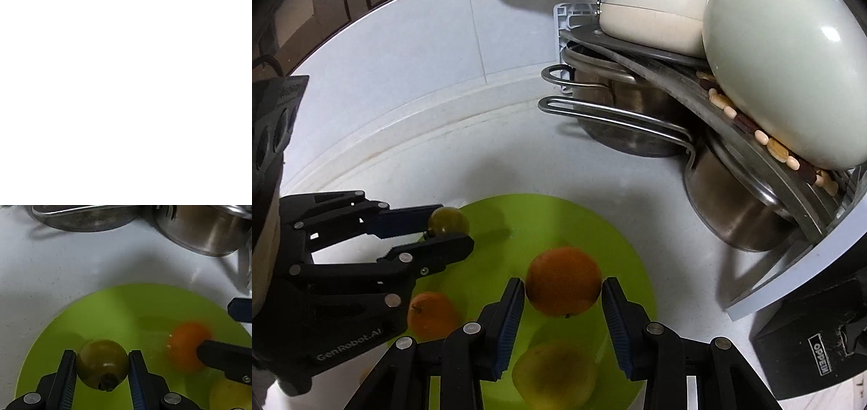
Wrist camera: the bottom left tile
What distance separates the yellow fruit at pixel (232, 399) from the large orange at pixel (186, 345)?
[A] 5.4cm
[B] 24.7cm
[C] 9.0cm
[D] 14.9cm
[A] 5.4cm
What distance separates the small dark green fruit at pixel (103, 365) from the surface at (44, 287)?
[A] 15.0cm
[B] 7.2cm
[A] 15.0cm
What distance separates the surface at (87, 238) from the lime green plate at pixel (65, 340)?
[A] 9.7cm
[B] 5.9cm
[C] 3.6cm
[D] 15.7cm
[D] 15.7cm
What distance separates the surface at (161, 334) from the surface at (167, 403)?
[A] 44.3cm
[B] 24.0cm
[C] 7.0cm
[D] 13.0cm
[D] 13.0cm
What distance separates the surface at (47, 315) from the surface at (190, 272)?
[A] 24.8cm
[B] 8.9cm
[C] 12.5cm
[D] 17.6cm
[D] 17.6cm
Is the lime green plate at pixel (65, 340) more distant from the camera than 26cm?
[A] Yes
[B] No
[B] No
